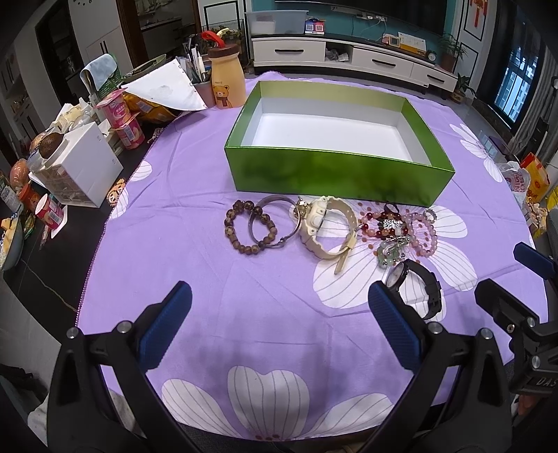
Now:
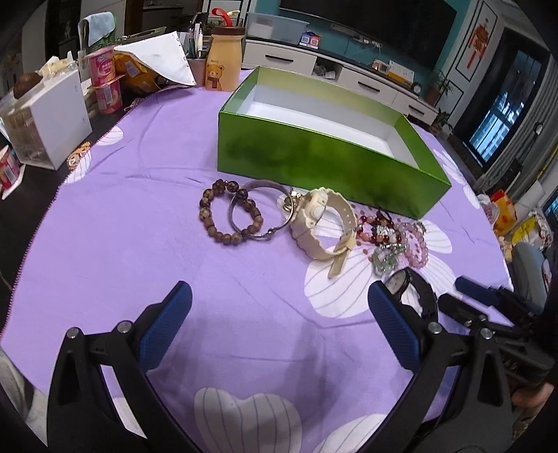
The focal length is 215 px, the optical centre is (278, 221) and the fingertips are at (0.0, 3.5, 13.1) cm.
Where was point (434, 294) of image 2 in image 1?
[438, 284]
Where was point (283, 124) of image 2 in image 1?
[283, 149]
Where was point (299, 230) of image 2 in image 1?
[305, 236]
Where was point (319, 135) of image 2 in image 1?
[318, 152]
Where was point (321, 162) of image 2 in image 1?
[326, 171]
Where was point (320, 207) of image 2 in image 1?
[319, 216]
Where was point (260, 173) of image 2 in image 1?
[273, 187]
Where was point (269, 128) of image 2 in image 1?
[272, 152]
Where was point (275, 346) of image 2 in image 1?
[288, 332]
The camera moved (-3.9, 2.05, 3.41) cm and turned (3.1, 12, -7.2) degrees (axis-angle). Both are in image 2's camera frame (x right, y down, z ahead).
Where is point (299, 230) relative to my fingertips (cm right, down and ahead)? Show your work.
Same point in image 1: (305, 236)
Lens distortion: small
Corrected for the turn = (305, 236) rotated by (-3.1, -12, 7.2) degrees = (257, 248)
Parallax in x = 257 - 299 = -42 px
Pixels from centre = 257 - 278 = -21 px
Depth = (focal length * move right - pixels from centre * move ahead) / parallax = (215 * (-3.9) - (-21) * 3.41) / (-42) = (-838.5 - (-71.61)) / (-42) = -766.89 / (-42) = 18.3 cm
Right of the camera = (x - centre x) * depth / focal length = (299 - 278) * 18.3 / 215 = 1.8 cm
Down from the camera = (y - centre y) * depth / focal length = (230 - 221) * 18.3 / 215 = 0.8 cm
Offset = (right, down, depth) - fingertips = (1.8, 0.8, 18.3) - (0.0, 3.5, 13.1) = (1.8, -2.7, 5.2) cm
Is that point where the fingertips would close? no
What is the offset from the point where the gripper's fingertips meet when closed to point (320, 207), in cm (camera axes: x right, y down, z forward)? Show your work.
Same point in image 1: (319, 216)
Lens distortion: small
Corrected for the turn = (319, 216) rotated by (-3.1, -12, 7.2) degrees = (273, 230)
Parallax in x = 273 - 320 = -47 px
Pixels from centre = 273 - 278 = -5 px
Depth = (focal length * move right - pixels from centre * move ahead) / parallax = (215 * (-3.9) - (-5) * 3.41) / (-47) = (-838.5 - (-17.05)) / (-47) = -821.45 / (-47) = 17.5 cm
Right of the camera = (x - centre x) * depth / focal length = (320 - 278) * 17.5 / 215 = 3.4 cm
Down from the camera = (y - centre y) * depth / focal length = (207 - 221) * 17.5 / 215 = -1.1 cm
Offset = (right, down, depth) - fingertips = (3.4, -1.1, 17.5) - (0.0, 3.5, 13.1) = (3.4, -4.6, 4.4) cm
Is that point where the fingertips would close? no
